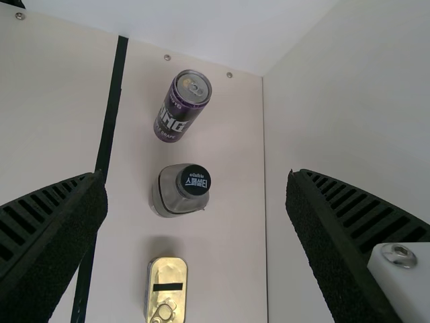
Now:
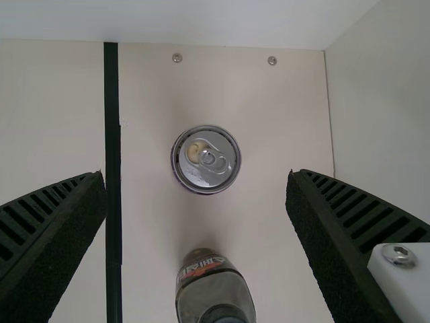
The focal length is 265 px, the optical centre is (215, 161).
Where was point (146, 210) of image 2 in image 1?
[131, 149]
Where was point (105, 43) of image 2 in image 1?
[119, 37]
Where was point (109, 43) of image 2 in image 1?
[122, 37]
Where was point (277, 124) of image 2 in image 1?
[229, 113]
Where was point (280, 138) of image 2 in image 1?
[230, 122]
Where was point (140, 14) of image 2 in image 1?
[152, 21]
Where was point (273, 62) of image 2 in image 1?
[230, 76]
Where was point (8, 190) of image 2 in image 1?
[26, 113]
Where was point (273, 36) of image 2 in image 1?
[231, 58]
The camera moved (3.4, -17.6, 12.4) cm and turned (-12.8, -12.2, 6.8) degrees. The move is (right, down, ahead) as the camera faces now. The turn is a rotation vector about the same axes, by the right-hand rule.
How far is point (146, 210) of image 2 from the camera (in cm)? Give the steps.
In image 1: (131, 149)
Lens distortion: small
Corrected for the turn = (131, 149) rotated by (12.8, 12.2, -6.8) degrees = (184, 97)
Parallax in y = 97 − 210 = -113 px
Pixels from centre = 97 − 161 = -64 px
Depth = (focal length × move down − pixels from centre × move ahead) / parallax = (265 × (-17.6) − (-64) × 12.4) / (-113) = (-4664 − (-793.6)) / (-113) = -3870.4 / (-113) = 34.3 cm
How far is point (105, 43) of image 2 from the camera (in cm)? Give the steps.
In image 1: (119, 37)
Lens distortion: small
Corrected for the turn = (119, 37) rotated by (12.8, 12.2, -6.8) degrees = (152, -23)
Parallax in y = -23 − 43 = -66 px
Pixels from centre = -23 − 161 = -184 px
Depth = (focal length × move down − pixels from centre × move ahead) / parallax = (265 × (-17.6) − (-184) × 12.4) / (-66) = (-4664 − (-2281.6)) / (-66) = -2382.4 / (-66) = 36.1 cm
